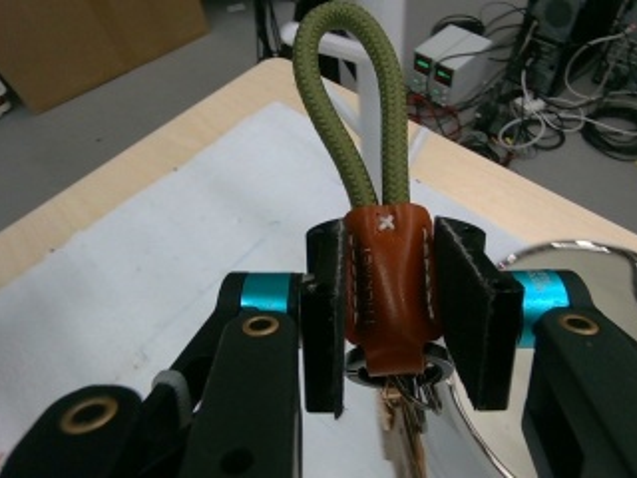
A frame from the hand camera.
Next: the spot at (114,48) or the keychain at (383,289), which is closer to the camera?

The keychain at (383,289) is closer.

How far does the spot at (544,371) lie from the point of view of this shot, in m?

It's roughly 0.066 metres from the lens.

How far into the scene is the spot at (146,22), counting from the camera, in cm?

The spot at (146,22) sits about 155.5 centimetres away.

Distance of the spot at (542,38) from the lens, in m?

1.261 metres.

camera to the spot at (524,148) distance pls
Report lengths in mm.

Roughly 1241 millimetres.

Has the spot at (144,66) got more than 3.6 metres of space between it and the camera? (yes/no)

No

